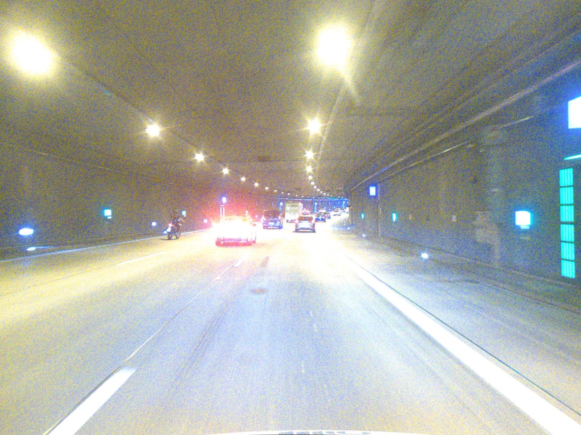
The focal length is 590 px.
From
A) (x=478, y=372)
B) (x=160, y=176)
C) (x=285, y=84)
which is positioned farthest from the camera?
(x=160, y=176)

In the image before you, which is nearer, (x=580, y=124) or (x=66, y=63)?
(x=580, y=124)

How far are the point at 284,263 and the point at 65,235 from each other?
13088 millimetres

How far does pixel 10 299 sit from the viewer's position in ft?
33.3

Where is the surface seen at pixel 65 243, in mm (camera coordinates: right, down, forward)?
(-10105, 1122, 26346)

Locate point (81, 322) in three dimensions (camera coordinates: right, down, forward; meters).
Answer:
(-2.92, 1.39, 8.21)

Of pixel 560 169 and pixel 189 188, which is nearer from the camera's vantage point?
pixel 560 169

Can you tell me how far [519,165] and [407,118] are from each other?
30.5 ft

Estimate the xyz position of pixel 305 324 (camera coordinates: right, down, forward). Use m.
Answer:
(0.21, 1.44, 8.28)

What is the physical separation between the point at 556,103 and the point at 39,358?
11.0 m

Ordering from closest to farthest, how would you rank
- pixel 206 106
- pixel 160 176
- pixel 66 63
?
1. pixel 66 63
2. pixel 206 106
3. pixel 160 176

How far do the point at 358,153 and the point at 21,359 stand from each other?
3195 centimetres

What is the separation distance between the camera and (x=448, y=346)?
698cm

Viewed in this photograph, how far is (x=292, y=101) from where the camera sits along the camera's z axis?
1952 centimetres

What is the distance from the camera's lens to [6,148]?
21.7m

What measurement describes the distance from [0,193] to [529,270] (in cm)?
1775

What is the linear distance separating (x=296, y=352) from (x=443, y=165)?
16423mm

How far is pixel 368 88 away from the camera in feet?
54.5

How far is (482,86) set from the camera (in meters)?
15.1

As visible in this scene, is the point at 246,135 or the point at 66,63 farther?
the point at 246,135

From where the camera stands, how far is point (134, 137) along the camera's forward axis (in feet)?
89.3

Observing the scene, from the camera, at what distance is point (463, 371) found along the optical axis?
233 inches

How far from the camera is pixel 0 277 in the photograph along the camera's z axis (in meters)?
13.5
